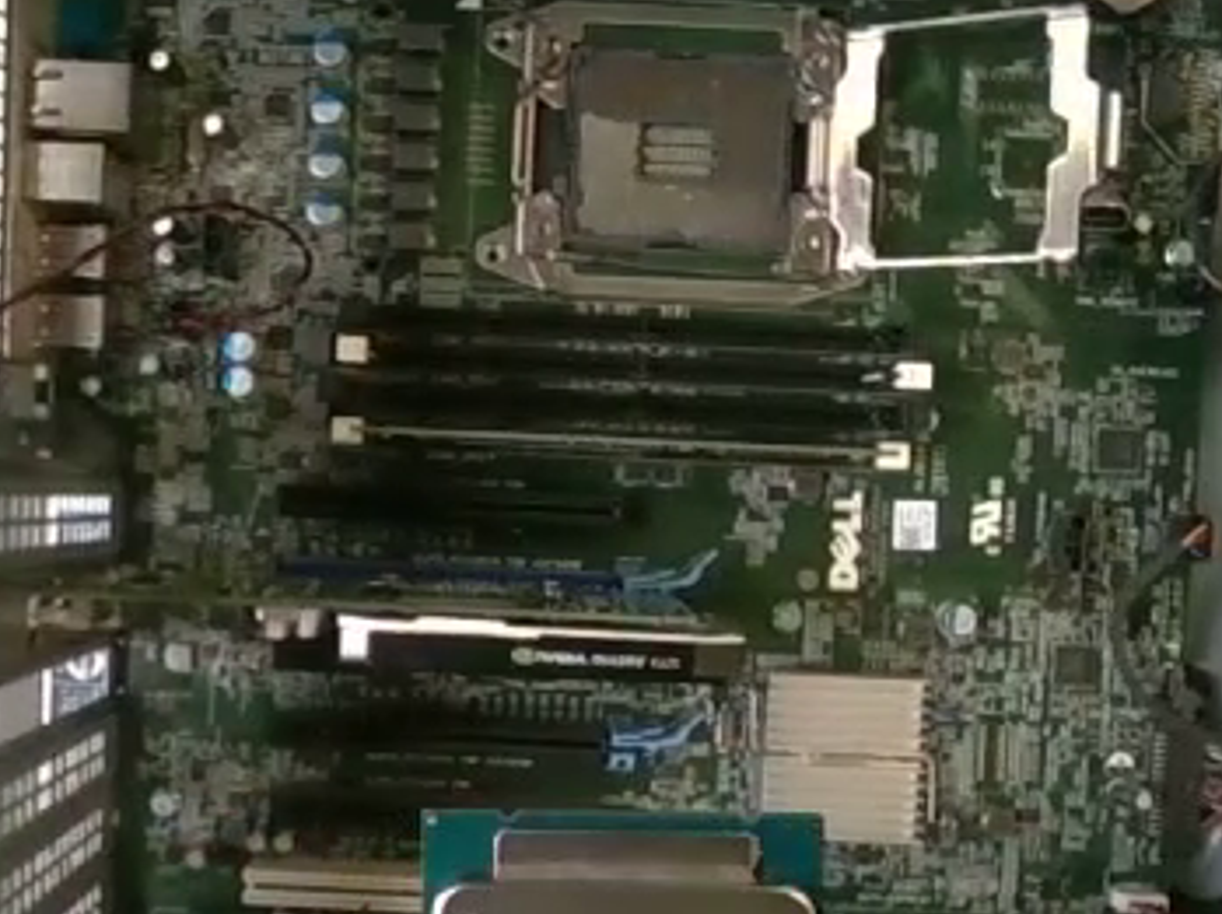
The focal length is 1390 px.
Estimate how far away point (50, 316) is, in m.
0.35
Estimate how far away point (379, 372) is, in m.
0.36
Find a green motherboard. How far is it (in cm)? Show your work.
Position in the image: (646, 365)
Edge pixels: (89, 389), (1195, 410)
Apparent size = √((1195 - 89)² + (410 - 389)²) = 1106 px
Actual size ≈ 29.5 cm
Depth = focal length · actual size / apparent size = 1390 · 29.5 / 1106 = 37.1 cm
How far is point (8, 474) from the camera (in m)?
0.29
